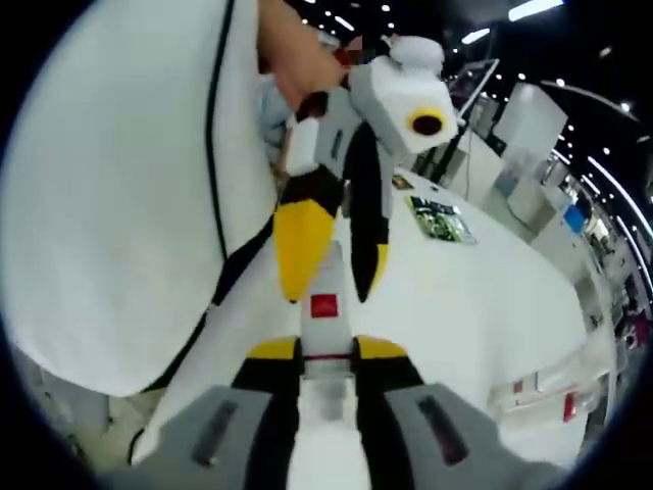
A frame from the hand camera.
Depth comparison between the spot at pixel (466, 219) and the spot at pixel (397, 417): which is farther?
spot at pixel (466, 219)
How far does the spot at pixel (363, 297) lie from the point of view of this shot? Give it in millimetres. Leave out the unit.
167
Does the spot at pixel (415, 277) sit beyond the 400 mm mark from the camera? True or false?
False.
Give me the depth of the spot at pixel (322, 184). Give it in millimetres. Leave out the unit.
111
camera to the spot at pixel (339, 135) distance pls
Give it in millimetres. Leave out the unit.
121
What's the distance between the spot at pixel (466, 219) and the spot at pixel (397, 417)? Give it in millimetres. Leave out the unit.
504
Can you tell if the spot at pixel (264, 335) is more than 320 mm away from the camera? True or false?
False.
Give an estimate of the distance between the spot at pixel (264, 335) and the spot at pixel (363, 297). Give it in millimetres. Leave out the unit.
104
